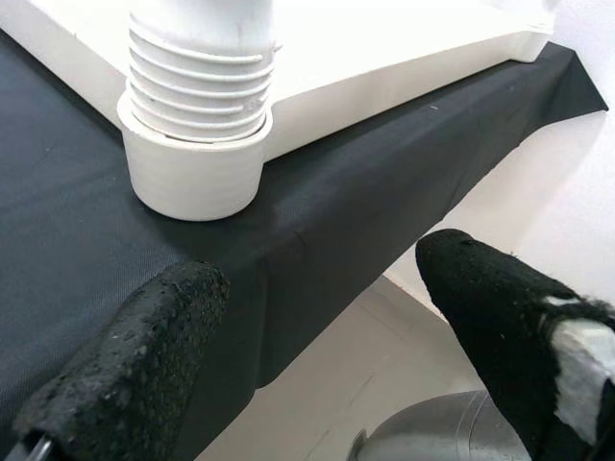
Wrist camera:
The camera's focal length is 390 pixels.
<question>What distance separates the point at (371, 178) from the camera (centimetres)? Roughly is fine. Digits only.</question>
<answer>23</answer>
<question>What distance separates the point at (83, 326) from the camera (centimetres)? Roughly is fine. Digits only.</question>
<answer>12</answer>
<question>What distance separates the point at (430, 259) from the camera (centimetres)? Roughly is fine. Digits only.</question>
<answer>10</answer>
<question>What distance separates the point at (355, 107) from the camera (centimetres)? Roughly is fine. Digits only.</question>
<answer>25</answer>
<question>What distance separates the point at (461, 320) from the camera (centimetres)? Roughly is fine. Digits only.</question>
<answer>8</answer>
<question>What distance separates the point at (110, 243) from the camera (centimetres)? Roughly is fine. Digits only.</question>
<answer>15</answer>
